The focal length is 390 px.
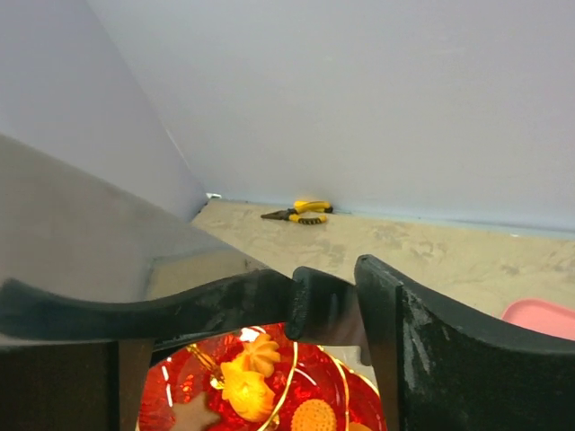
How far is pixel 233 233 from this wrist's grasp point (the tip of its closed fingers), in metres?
0.74

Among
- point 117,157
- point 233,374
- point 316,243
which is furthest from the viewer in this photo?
point 117,157

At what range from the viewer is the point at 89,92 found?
2.607 feet

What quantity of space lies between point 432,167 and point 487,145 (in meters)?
0.09

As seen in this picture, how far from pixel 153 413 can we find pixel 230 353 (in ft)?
0.28

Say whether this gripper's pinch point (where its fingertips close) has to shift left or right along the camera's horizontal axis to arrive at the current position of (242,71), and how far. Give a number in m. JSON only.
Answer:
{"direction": "left", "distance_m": 0.075}

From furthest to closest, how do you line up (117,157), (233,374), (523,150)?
(117,157) → (523,150) → (233,374)

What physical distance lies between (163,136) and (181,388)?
736mm

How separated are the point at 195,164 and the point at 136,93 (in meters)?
0.23

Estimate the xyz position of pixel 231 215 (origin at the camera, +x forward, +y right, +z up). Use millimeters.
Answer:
(939, -137, -1)

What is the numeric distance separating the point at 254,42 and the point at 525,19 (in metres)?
0.40

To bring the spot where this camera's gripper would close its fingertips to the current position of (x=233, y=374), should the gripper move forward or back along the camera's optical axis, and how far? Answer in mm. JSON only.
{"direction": "forward", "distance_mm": 178}

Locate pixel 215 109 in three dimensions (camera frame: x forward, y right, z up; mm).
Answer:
(833, -156, 226)

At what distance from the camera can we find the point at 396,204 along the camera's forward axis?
0.75 m

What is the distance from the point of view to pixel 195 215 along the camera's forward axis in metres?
1.04

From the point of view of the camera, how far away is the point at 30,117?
2.326 feet

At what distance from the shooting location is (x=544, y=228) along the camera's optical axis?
61.2 cm

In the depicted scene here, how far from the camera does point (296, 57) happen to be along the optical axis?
64.8 centimetres

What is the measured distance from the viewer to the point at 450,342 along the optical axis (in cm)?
7.7

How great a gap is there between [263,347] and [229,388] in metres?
0.04

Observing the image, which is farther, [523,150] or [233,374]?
[523,150]

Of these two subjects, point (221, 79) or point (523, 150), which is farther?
point (221, 79)

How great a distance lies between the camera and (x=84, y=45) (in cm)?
77.7

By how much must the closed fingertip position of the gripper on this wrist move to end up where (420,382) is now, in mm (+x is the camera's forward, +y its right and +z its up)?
(-58, 41, -21)

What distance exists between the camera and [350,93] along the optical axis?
25.36 inches

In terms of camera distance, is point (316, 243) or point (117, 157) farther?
point (117, 157)

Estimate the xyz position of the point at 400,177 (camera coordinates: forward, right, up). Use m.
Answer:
(0.701, 0.197, 0.067)
